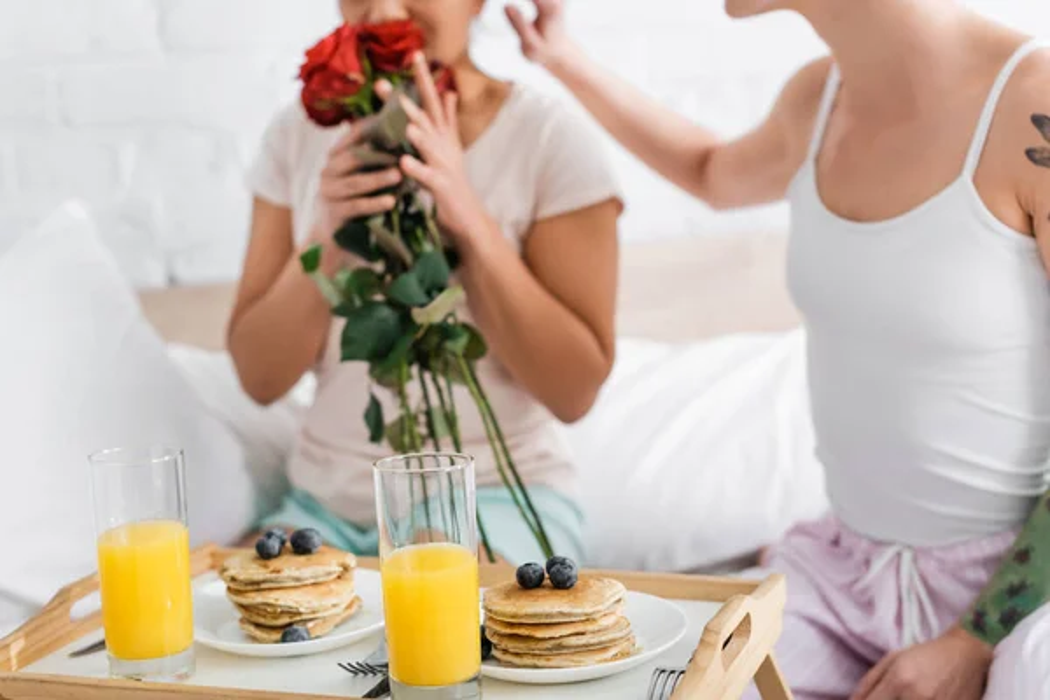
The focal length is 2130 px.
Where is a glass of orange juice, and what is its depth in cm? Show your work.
Pixel: (144, 562)
Edges: (135, 448), (153, 679)
Span in pixels = sqrt((153 - 135)**2 + (679 - 448)**2) = 232 px
Physical span ~ 16.6 cm
Depth = focal length * physical span / span in pixels = 2130 * 16.6 / 232 = 152.4 cm
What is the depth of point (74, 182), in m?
2.578
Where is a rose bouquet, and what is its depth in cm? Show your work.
Pixel: (399, 258)
Edges: (347, 27), (489, 557)
Span in pixels = sqrt((489 - 347)**2 + (557 - 27)**2) = 549 px
Physical span ~ 47.6 cm
Depth = focal length * physical span / span in pixels = 2130 * 47.6 / 549 = 184.7 cm
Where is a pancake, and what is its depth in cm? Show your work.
Pixel: (567, 657)
Edges: (496, 658), (632, 651)
Span in pixels = sqrt((632 - 496)**2 + (658 - 651)**2) = 136 px
Physical span ~ 9.5 cm
Depth = focal length * physical span / span in pixels = 2130 * 9.5 / 136 = 148.8 cm
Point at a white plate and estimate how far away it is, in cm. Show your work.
Pixel: (648, 641)
Edges: (482, 674), (685, 616)
Span in pixels = sqrt((685 - 482)**2 + (674 - 616)**2) = 211 px
Physical span ~ 15.5 cm
Depth = focal length * physical span / span in pixels = 2130 * 15.5 / 211 = 156.5 cm
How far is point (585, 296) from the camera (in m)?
2.050
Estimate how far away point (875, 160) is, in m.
1.847
